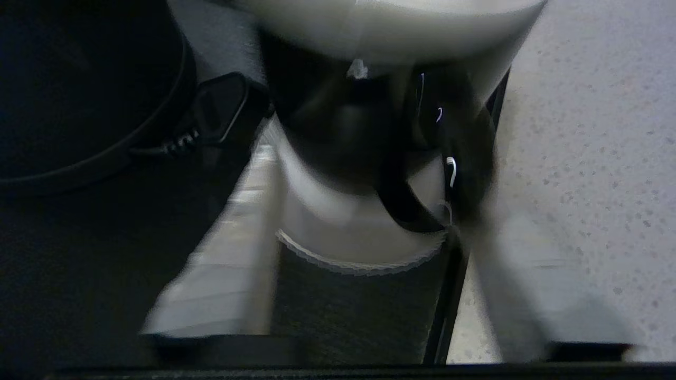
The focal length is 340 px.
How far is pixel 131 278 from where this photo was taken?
146 millimetres

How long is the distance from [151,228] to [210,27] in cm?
13.9

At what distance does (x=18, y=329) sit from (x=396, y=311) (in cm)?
15.3

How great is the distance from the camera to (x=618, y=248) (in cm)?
15.8

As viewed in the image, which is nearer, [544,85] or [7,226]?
[7,226]

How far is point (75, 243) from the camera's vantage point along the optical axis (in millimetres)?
149

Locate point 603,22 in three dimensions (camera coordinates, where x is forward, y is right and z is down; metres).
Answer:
(0.235, 0.183, -0.118)

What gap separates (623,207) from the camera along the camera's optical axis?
16.8cm

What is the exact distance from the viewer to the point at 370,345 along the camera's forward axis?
0.444 ft

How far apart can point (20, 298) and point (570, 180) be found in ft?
0.853

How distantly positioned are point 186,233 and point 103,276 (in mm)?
38

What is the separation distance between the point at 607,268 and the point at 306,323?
13.8 cm

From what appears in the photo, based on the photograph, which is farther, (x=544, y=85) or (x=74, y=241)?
(x=544, y=85)

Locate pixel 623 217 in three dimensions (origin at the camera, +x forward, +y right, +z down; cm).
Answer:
(16.6, 13.9, 1.3)

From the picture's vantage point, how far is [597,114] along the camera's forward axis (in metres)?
0.196

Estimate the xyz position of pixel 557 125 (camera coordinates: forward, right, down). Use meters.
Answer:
(0.192, 0.123, -0.038)

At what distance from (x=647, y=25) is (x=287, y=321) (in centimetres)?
30.4

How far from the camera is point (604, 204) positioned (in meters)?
0.169

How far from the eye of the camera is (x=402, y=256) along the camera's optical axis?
14.7 cm

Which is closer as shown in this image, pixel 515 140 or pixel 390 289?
pixel 390 289

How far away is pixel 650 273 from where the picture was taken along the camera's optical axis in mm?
153
